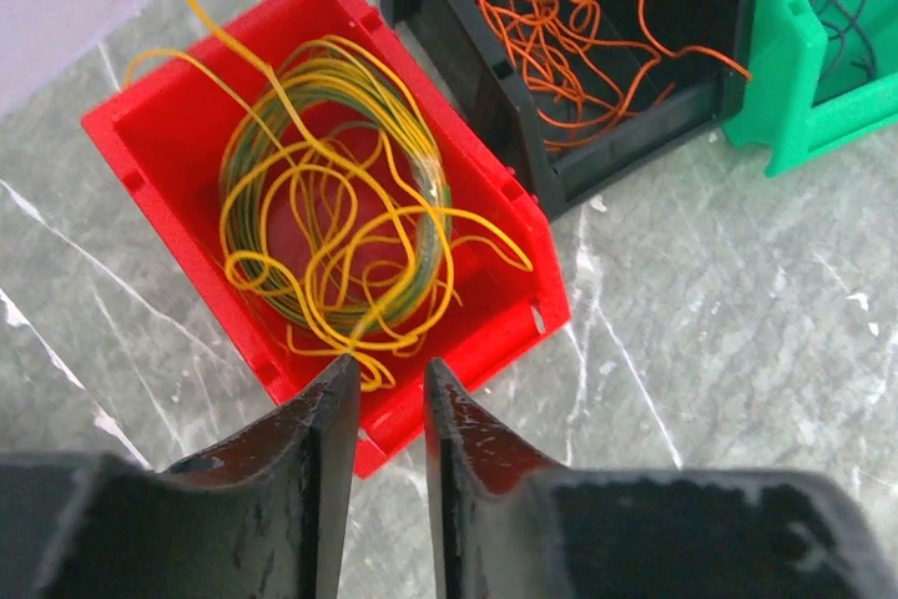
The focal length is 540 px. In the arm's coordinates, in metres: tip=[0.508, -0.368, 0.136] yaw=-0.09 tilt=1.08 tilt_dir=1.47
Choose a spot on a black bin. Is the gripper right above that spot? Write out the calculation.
Black bin: at (570, 175)
Where the gripper would land: (395, 384)
Offset right in the image ≈ 0.079 m
Offset up in the image ≈ 0.093 m
Image right, in the arm's axes = (cos(yaw), sin(yaw)) = (cos(-0.09), sin(-0.09)) = (0.996, -0.090)
Image up, in the arm's axes = (-sin(yaw), cos(yaw)) = (0.090, 0.996)
Move = offset right · image right + offset up · image up = 0.079 · (0.996, -0.090) + 0.093 · (0.090, 0.996) = (0.087, 0.086) m
New position = tip + move = (0.508, -0.368) + (0.087, 0.086) = (0.595, -0.282) m
Distance to move = √(0.087² + 0.086²) = 0.122 m
Lined up (within 0.02 m)? 0.122 ≥ 0.02, so no
